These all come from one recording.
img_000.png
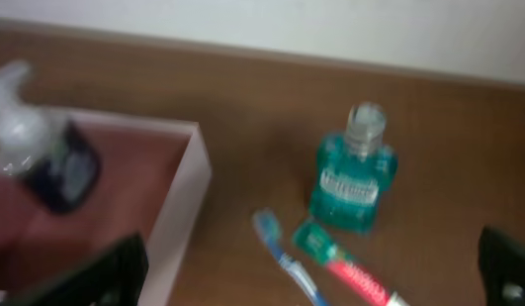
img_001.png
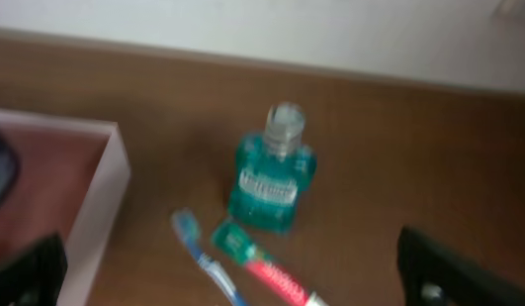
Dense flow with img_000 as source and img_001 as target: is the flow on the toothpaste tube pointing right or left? Left.
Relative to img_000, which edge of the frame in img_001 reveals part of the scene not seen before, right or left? Right.
